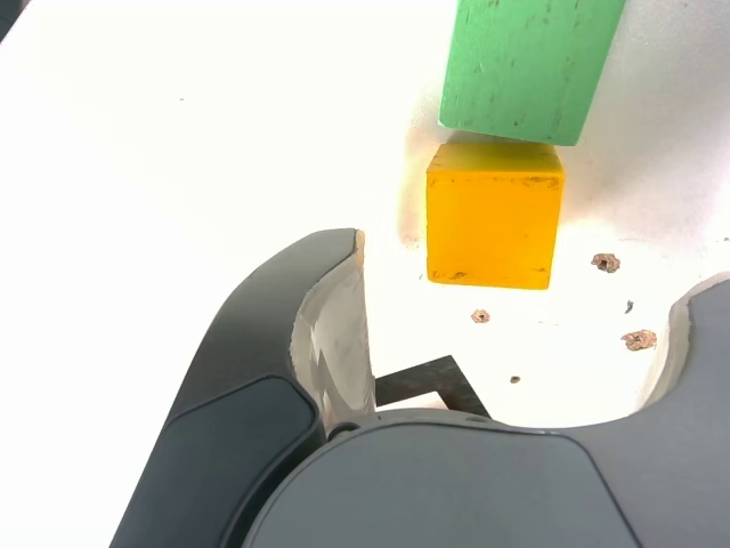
Does the yellow cube at pixel column 493, row 193 have a width smaller than 9cm?
Options: No | Yes
=> Yes
To get the yellow cube at pixel column 493, row 193 over to the narrow black strip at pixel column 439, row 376, would it have to move closer to the camera or farther from the camera?
Options: closer | farther
=> farther
Image question: is the narrow black strip up or down from the yellow cube at pixel column 493, row 193?
Options: down | up
=> down
Which way must the yellow cube at pixel column 493, row 193 move to be centred horizontally in the photo, right or left?
Options: right | left
=> left
